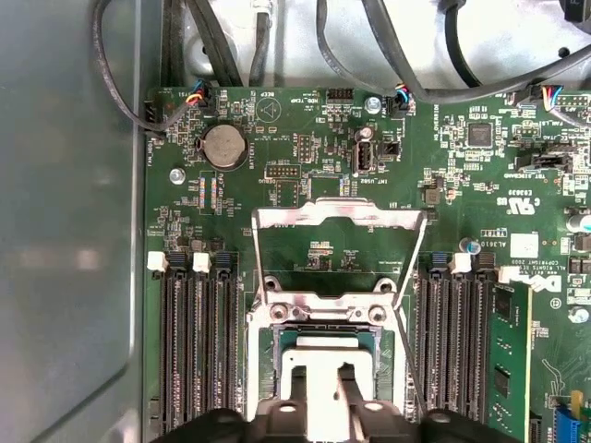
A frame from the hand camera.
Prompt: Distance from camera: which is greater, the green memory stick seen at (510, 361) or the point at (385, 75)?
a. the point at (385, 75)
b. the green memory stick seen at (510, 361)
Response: a. the point at (385, 75)

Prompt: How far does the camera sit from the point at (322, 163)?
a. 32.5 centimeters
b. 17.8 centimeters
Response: b. 17.8 centimeters

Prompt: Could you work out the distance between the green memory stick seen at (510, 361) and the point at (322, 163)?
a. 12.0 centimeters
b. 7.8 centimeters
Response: a. 12.0 centimeters

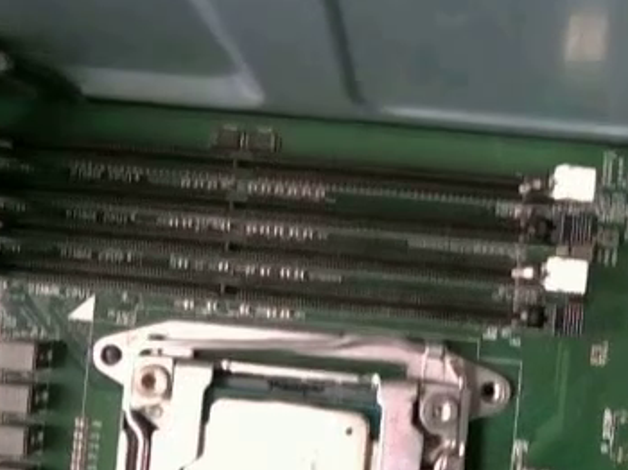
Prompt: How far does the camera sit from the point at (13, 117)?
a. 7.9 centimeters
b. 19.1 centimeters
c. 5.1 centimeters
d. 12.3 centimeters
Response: b. 19.1 centimeters

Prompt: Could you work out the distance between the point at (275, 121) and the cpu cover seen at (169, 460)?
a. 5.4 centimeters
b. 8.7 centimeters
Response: b. 8.7 centimeters

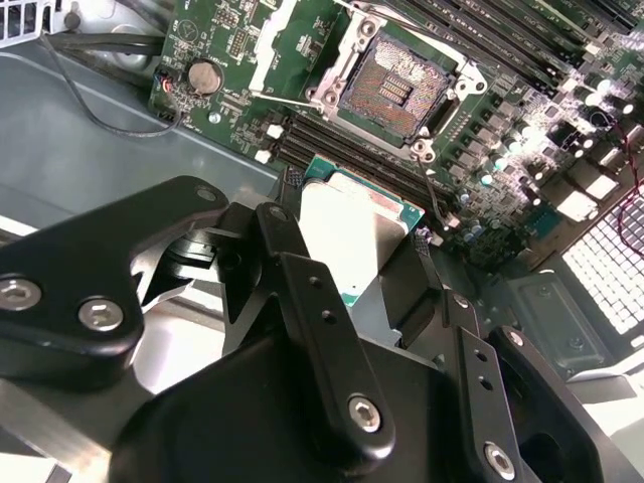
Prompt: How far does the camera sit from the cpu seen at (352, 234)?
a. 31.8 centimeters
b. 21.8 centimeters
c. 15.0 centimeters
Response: c. 15.0 centimeters

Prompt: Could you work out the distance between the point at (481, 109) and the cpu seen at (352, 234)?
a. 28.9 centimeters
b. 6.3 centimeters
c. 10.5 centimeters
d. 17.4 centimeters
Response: d. 17.4 centimeters

